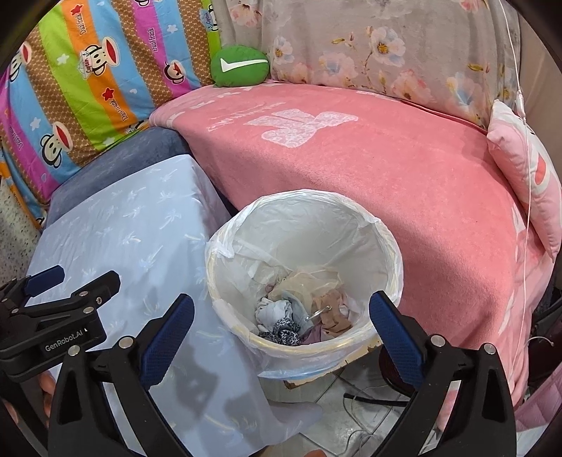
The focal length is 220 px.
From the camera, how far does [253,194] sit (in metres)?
0.517

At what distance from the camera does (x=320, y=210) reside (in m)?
0.357

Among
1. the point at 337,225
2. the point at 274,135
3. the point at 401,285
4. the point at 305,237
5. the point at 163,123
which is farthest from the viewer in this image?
the point at 163,123

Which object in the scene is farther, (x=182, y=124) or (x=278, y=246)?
(x=182, y=124)

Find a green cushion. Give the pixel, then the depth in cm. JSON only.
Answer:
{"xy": [241, 67], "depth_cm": 94.7}

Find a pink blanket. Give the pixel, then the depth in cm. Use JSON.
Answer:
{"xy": [404, 169], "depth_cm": 33.8}

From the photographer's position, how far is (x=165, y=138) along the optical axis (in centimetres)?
73.1

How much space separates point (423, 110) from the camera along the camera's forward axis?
0.604 meters

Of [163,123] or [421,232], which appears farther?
[163,123]

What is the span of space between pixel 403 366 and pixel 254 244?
316mm

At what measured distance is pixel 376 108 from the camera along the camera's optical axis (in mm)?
573

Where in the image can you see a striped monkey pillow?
(91, 81)

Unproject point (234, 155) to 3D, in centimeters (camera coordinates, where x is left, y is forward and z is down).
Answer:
(11.7, 49.3, -19.6)

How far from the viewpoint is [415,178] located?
12.52 inches

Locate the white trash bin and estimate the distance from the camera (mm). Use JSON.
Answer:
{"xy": [383, 246], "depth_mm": 272}

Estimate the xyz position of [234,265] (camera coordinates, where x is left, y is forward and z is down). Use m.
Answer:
(0.072, 0.319, 0.044)

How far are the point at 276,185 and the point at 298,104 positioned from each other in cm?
38.5

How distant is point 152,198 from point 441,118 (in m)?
0.920

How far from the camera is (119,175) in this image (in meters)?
0.632

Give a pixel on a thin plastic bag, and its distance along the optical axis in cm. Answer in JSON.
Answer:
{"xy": [225, 251], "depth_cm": 28.3}

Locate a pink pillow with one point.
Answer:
[523,176]

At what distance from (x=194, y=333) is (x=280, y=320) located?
0.181 meters

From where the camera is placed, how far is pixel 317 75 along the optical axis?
860 millimetres
